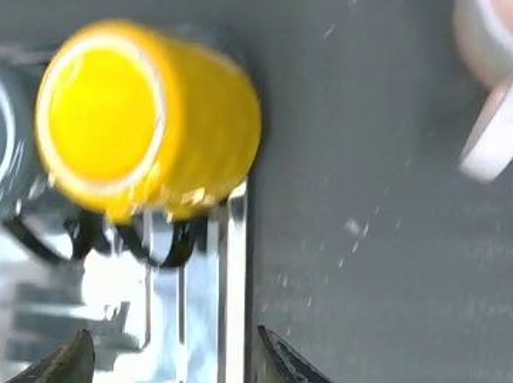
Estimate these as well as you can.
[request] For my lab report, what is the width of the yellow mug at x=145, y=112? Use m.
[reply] around 0.114 m
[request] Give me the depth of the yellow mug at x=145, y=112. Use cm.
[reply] around 23.9 cm
